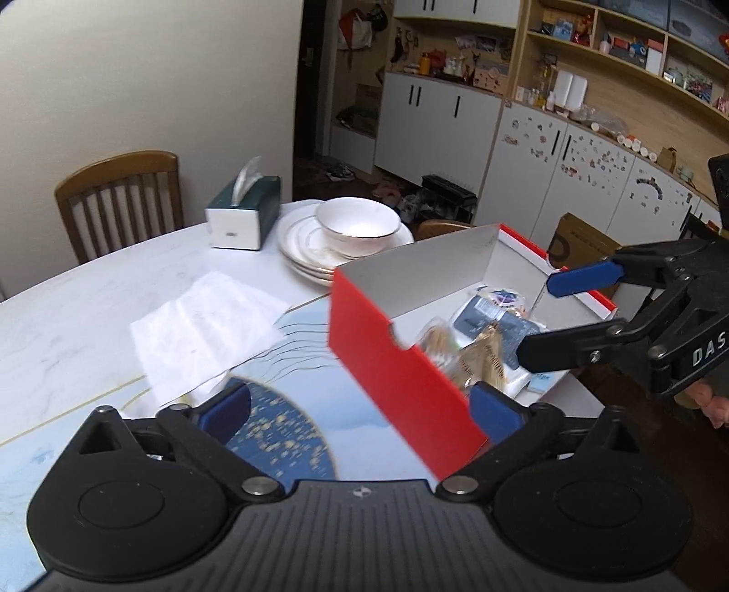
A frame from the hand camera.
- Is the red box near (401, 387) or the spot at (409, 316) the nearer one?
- The red box near (401, 387)
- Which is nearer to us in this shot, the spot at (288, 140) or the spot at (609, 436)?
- The spot at (609, 436)
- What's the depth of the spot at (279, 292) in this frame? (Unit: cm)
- Around 45.8 cm
